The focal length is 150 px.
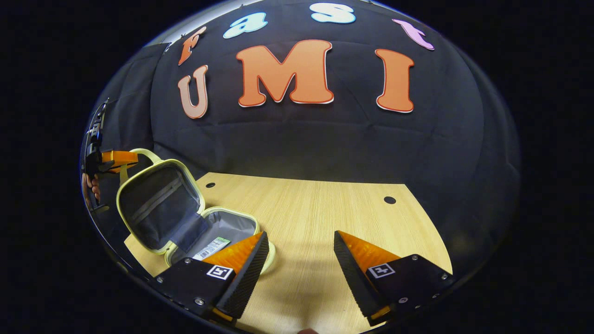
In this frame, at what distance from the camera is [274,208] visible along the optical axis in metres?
0.52

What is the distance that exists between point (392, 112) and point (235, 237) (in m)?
0.70

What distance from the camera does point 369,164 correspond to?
0.56m

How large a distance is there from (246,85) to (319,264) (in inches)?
27.56

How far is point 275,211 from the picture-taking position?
50.2cm

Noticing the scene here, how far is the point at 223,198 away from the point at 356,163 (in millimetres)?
578

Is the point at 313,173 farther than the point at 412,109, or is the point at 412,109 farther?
the point at 313,173

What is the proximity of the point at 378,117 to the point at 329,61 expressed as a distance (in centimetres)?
28.4

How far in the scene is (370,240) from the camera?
0.35m

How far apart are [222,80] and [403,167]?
2.863ft

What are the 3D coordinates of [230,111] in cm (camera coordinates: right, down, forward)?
(-28.6, -28.7, 52.7)

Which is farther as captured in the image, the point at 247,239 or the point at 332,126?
the point at 332,126

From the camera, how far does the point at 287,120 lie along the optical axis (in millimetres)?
520

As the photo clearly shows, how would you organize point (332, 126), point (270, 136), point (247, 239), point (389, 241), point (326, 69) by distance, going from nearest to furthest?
1. point (247, 239)
2. point (389, 241)
3. point (326, 69)
4. point (332, 126)
5. point (270, 136)

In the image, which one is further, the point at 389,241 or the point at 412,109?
the point at 412,109

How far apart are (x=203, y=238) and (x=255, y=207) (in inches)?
9.36

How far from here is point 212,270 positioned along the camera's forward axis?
0.200 ft

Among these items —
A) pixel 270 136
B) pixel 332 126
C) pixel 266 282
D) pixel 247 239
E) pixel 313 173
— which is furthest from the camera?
pixel 313 173

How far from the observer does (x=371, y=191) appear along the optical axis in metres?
0.57

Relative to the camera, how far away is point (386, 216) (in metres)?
0.43

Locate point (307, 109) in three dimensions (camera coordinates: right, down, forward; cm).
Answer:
(3.0, -24.8, 48.0)

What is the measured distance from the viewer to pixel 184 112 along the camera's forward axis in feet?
1.81

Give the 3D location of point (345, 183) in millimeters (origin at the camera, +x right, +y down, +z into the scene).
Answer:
(210, 58, 642)
